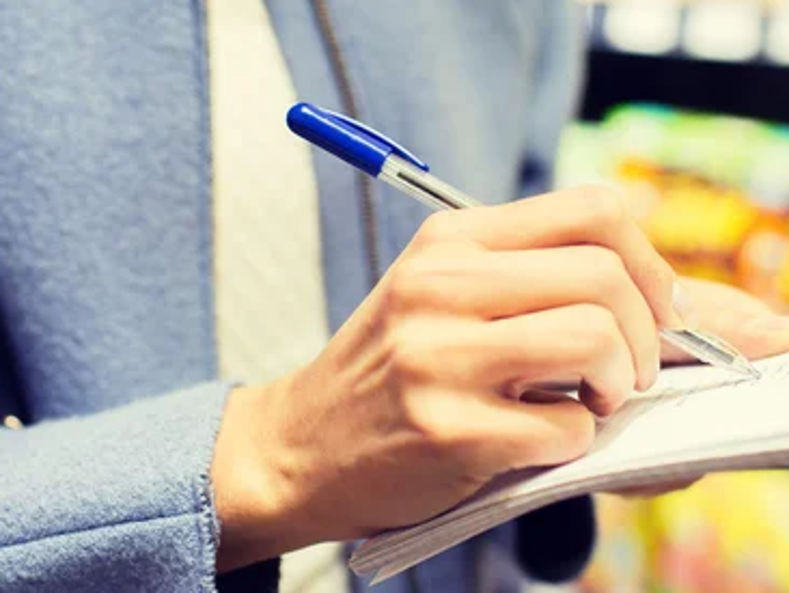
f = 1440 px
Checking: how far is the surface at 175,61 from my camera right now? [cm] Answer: about 44.3cm
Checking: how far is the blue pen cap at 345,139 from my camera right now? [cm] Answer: about 37.2cm
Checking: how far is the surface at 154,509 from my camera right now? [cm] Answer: about 36.0cm
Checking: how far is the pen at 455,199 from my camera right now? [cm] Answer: about 37.3cm
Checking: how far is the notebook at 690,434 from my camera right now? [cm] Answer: about 34.3cm
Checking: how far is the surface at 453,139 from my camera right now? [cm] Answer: about 52.3cm
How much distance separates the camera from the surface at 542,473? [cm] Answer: about 35.5cm
